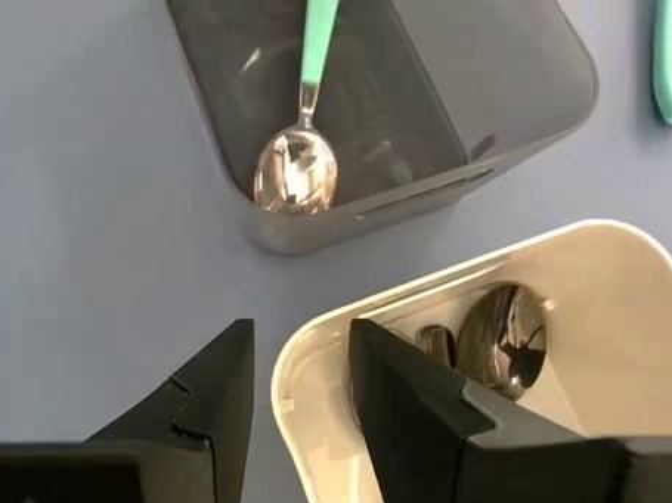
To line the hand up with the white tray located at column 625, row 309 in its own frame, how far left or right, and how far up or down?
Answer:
right 12.1 cm and down 2.1 cm
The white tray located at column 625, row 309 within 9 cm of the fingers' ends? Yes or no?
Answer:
no
